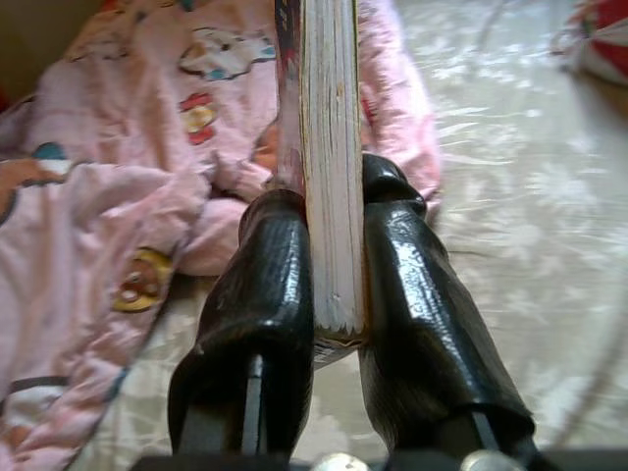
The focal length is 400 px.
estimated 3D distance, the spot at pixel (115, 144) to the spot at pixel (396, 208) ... 62 centimeters
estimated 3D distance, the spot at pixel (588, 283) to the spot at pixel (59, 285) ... 57 centimeters
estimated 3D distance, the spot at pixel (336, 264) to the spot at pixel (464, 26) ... 90 centimeters
